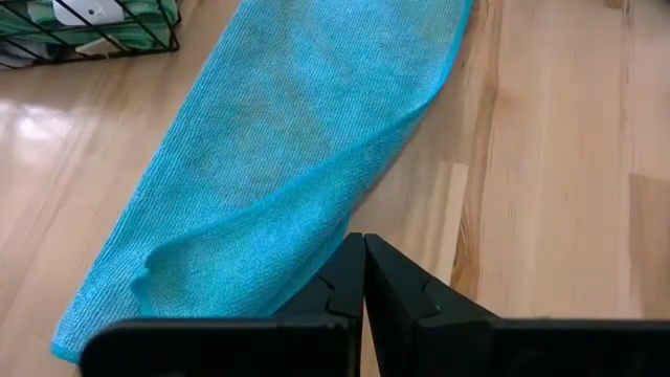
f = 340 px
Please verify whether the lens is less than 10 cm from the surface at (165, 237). no
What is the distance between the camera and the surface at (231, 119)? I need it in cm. 21.1 cm
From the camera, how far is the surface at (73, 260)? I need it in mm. 196 mm
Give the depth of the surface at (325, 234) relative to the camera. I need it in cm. 18.4 cm
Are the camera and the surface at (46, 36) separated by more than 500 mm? no
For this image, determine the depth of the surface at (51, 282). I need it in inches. 7.6 in
